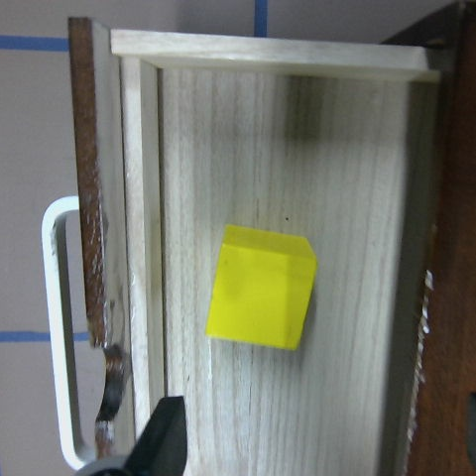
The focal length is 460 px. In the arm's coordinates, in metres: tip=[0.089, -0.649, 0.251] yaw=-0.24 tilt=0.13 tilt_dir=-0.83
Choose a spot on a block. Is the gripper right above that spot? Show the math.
Block: pixel (266, 270)
Going straight down, the gripper lands at: (295, 323)
Offset right in the image ≈ -0.014 m
Offset up in the image ≈ 0.029 m
Image right, in the arm's axes = (cos(yaw), sin(yaw)) = (cos(-0.24), sin(-0.24)) = (0.971, -0.238)
Image up, in the arm's axes = (-sin(yaw), cos(yaw)) = (0.238, 0.971)
Move = offset right × image right + offset up × image up = -0.014 × (0.971, -0.238) + 0.029 × (0.238, 0.971) = (-0.007, 0.031) m
New position = tip + move = (0.089, -0.649) + (-0.007, 0.031) = (0.082, -0.618) m
Length of the move = √((-0.007)² + 0.031²) = 0.032 m
Lined up (within 0.02 m)? 0.032 ≥ 0.02, so no
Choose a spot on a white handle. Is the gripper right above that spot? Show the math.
White handle: pixel (78, 453)
Going straight down, the gripper lands at: (295, 323)
Offset right in the image ≈ -0.126 m
Offset up in the image ≈ -0.085 m
Image right, in the arm's axes = (cos(yaw), sin(yaw)) = (cos(-0.24), sin(-0.24)) = (0.971, -0.238)
Image up, in the arm's axes = (-sin(yaw), cos(yaw)) = (0.238, 0.971)
Move = offset right × image right + offset up × image up = -0.126 × (0.971, -0.238) + (-0.085) × (0.238, 0.971) = (-0.143, -0.053) m
New position = tip + move = (0.089, -0.649) + (-0.143, -0.053) = (-0.054, -0.702) m
Length of the move = √((-0.143)² + (-0.053)²) = 0.153 m
Lined up (within 0.02 m)? 0.153 ≥ 0.02, so no
